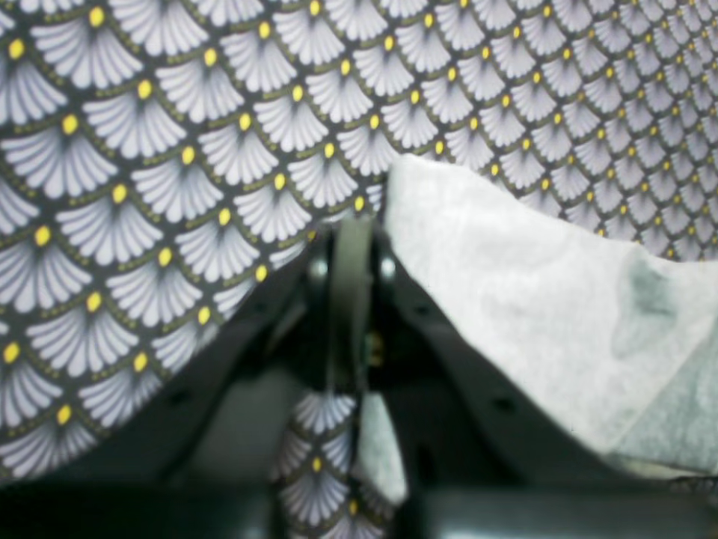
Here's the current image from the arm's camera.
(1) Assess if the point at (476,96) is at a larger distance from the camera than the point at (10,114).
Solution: yes
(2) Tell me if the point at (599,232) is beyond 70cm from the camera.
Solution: no
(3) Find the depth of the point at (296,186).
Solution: 17.6cm
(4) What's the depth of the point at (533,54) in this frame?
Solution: 24.1cm
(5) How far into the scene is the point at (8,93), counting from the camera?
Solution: 12.9cm
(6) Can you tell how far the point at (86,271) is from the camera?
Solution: 13.9cm
